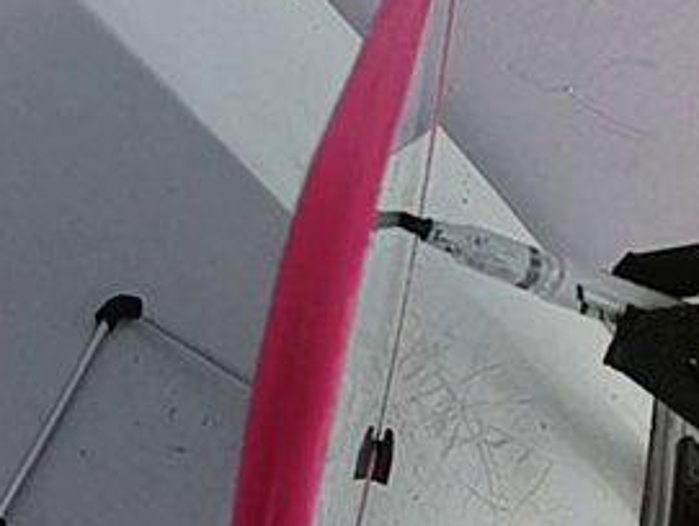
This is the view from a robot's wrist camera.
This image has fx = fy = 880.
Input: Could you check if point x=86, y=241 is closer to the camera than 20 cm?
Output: no
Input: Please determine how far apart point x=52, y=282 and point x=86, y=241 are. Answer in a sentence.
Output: The segment joining point x=52, y=282 and point x=86, y=241 has a length of 3.6 cm.
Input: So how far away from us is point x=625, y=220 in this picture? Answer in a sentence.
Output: Looking through the camera, point x=625, y=220 is about 82.5 cm away.
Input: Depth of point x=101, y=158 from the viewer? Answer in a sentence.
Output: From the lens, point x=101, y=158 is about 46.3 cm away.
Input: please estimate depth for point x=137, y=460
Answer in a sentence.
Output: From the lens, point x=137, y=460 is about 37.1 cm away.
